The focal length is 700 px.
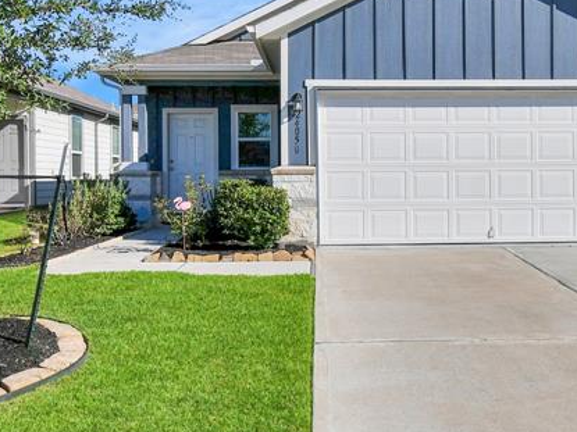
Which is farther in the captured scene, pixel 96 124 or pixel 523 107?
pixel 96 124

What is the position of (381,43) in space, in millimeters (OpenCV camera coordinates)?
(1312, -2383, 9574)

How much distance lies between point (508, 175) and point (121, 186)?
6.67 metres

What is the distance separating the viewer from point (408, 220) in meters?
9.73

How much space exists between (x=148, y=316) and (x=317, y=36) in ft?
17.7

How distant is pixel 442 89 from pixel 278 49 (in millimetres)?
2542

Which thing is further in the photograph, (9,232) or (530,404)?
(9,232)

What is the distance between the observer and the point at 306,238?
9.61 meters

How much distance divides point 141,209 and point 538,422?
10.9 meters

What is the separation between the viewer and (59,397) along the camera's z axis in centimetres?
394

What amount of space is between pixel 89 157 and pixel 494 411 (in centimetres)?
1891

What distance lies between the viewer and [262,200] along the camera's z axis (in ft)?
28.9

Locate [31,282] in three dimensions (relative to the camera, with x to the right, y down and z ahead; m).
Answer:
(-2.45, 0.64, 7.07)

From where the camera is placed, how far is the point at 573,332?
502cm

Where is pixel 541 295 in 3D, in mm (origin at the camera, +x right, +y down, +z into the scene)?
(2347, 732, 6268)

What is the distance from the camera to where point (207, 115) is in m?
13.7

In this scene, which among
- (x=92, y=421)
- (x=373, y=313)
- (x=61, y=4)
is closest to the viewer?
(x=92, y=421)

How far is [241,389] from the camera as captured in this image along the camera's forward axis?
13.0 ft

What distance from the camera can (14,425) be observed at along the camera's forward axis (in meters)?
3.58

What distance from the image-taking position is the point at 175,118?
13806mm

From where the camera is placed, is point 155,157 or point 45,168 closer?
point 155,157

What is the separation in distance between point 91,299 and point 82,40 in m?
2.61

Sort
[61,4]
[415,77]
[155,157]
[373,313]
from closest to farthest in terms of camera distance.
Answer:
[61,4] → [373,313] → [415,77] → [155,157]
